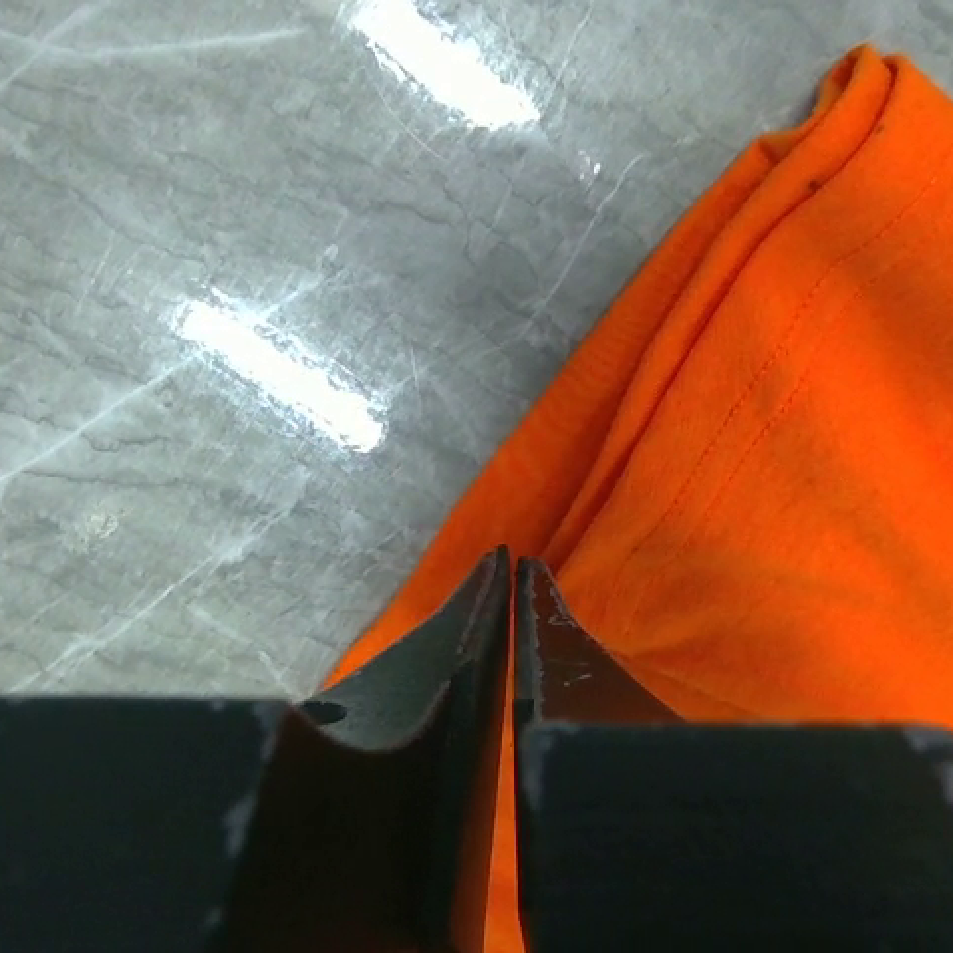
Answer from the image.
> In the left-right direction, how far is the orange cloth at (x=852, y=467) from the fingers (meters)? Round it. Format: JSON Count right as positive.
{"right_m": 0.07}
> How much more forward travel do the fingers need to be level with the orange cloth (meters)? Round it. Format: JSON
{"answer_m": 0.02}
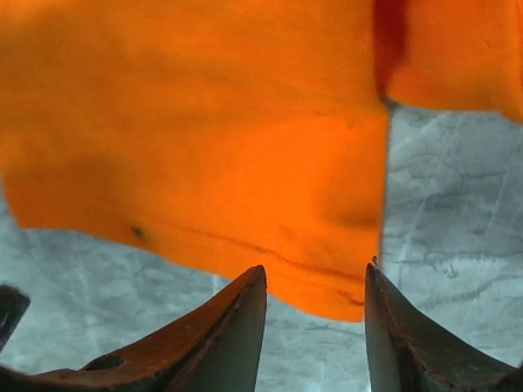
> In the left-right direction, how far is the orange cloth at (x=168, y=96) from the fingers (meters)? Round it. Format: JSON Count right as positive.
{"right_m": -0.05}
> How much more forward travel do the fingers need to be level with the orange cloth (meters)? Round it. Format: JSON
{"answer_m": 0.05}
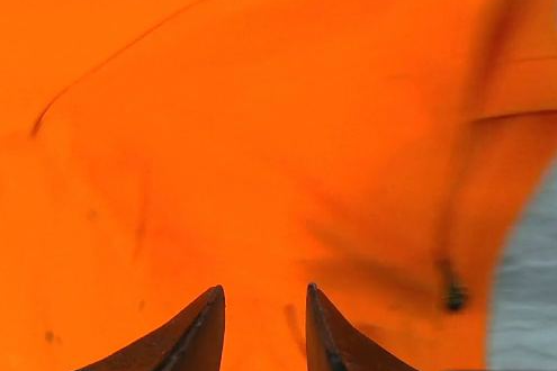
> How much more forward travel do the fingers need to be level with the orange cloth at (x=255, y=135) (meters)? Round it. Format: JSON
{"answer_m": 0.07}
